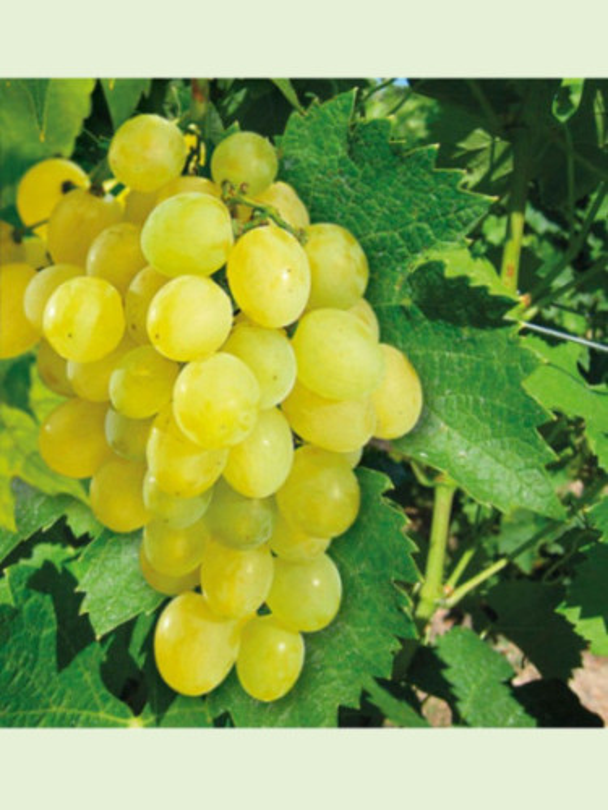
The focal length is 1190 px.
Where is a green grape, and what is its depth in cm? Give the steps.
Pixel: (193, 645)
Edges: (188, 593), (200, 694)
Size in the image = sqrt((200 - 188)**2 + (694 - 593)**2) = 102 px
Physical size ~ 2.3 cm
Depth = focal length * physical size / size in the image = 1190 * 2.3 / 102 = 26.8 cm
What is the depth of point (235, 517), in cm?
25.2
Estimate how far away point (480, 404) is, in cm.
25.9
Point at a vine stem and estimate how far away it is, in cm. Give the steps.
Pixel: (436, 551)
Edges: (423, 622), (446, 483)
Size in the image = sqrt((446 - 423)**2 + (622 - 483)**2) = 141 px
Physical size ~ 4.5 cm
Depth = focal length * physical size / size in the image = 1190 * 4.5 / 141 = 38.0 cm
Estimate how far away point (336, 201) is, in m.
0.26
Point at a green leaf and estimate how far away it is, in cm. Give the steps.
Pixel: (351, 629)
Edges: (282, 726), (402, 515)
Size in the image = sqrt((402 - 282)**2 + (726 - 515)**2) = 243 px
Physical size ~ 5.5 cm
Depth = focal length * physical size / size in the image = 1190 * 5.5 / 243 = 26.9 cm
